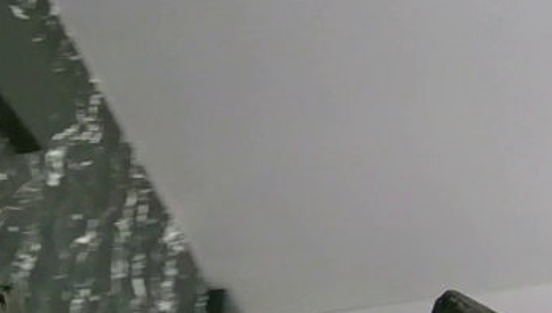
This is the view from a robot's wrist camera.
Prompt: Which one is closer up, the spot at (x=88, y=294) or the spot at (x=308, y=299)?
Response: The spot at (x=88, y=294).

Prompt: Which one is closer up, the spot at (x=459, y=256) or the spot at (x=94, y=200)?
Response: The spot at (x=94, y=200).

Prompt: Which one is closer up, the spot at (x=449, y=272) or the spot at (x=302, y=30)?
Response: The spot at (x=302, y=30).

